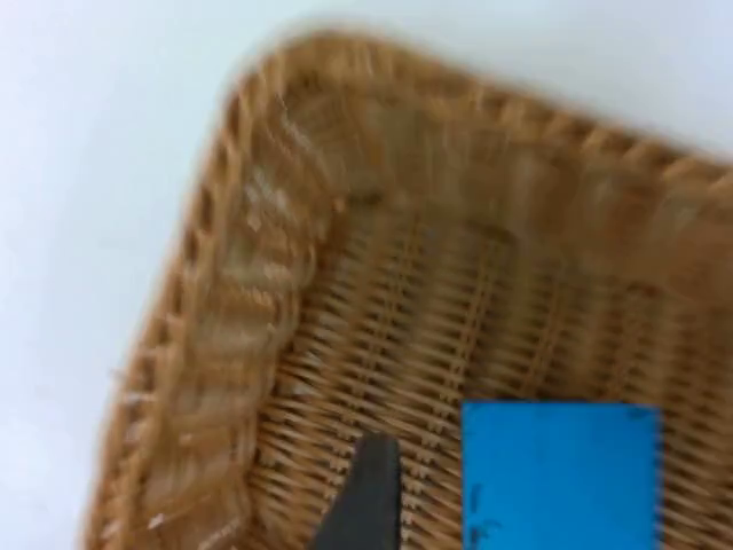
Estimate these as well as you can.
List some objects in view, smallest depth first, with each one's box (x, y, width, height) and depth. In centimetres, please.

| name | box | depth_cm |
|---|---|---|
| blue square block | [463, 402, 196, 148] | 19.4 |
| brown wicker basket | [86, 34, 647, 516] | 26.2 |

